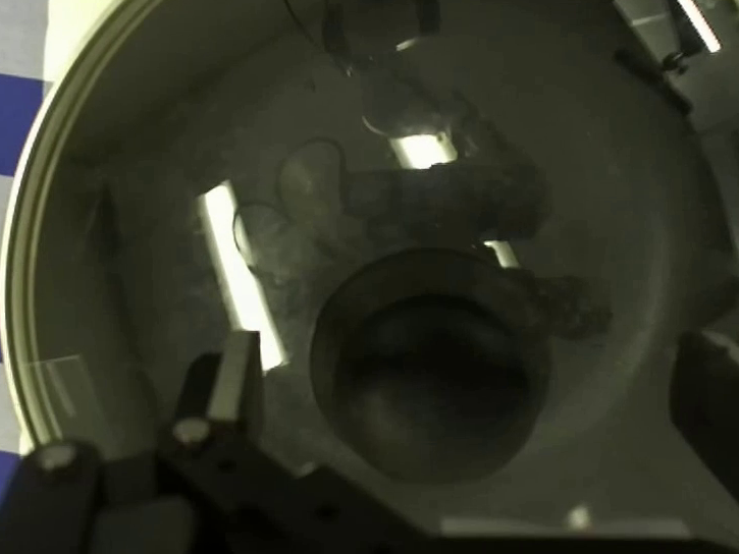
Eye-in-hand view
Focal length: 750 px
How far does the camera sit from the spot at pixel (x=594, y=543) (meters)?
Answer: 0.098 m
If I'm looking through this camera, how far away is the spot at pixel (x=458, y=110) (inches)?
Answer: 10.9 in
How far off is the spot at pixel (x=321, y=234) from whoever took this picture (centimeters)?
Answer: 28.6 cm
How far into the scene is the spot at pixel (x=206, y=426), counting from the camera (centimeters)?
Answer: 11.4 cm
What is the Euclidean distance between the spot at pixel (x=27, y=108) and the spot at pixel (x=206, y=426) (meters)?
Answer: 0.250 m
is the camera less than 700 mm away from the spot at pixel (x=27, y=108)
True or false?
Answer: true
